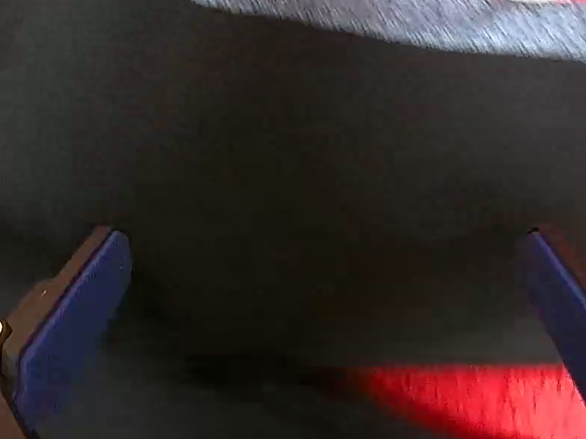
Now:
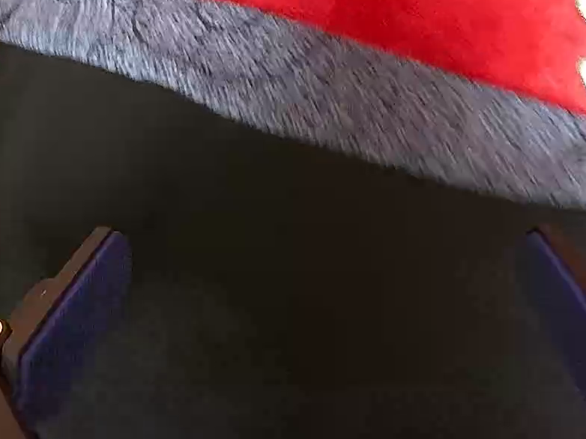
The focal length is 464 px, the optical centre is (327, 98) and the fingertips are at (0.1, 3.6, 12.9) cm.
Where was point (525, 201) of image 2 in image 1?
[449, 47]
